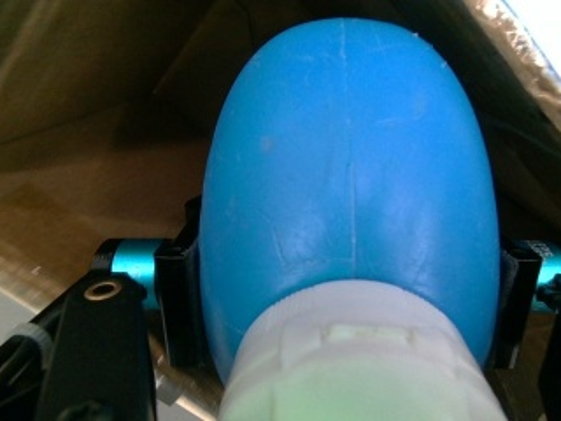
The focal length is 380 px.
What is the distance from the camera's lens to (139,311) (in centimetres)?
6.7

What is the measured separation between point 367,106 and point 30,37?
0.069 metres

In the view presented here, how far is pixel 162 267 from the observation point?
0.078 m

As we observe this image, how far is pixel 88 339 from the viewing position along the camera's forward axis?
6.0 centimetres

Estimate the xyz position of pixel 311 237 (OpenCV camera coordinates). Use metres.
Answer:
(0.006, 0.005, 0.069)

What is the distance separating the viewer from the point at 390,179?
0.070 m

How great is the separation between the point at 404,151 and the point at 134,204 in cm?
9.1

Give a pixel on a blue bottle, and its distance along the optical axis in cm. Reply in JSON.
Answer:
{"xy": [346, 195], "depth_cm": 6.9}

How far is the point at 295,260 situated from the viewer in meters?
0.069

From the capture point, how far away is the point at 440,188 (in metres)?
0.071

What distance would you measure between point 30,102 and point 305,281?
3.25 inches

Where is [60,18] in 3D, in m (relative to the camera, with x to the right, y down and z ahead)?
(-0.047, -0.041, 0.083)

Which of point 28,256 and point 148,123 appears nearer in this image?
point 28,256

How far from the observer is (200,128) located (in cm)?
22.1

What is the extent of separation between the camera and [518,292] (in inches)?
3.14

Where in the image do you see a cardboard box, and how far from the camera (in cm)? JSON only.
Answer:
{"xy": [56, 114], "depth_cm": 11.6}

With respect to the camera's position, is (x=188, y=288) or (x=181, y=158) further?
(x=181, y=158)

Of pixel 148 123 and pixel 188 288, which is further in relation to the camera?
pixel 148 123
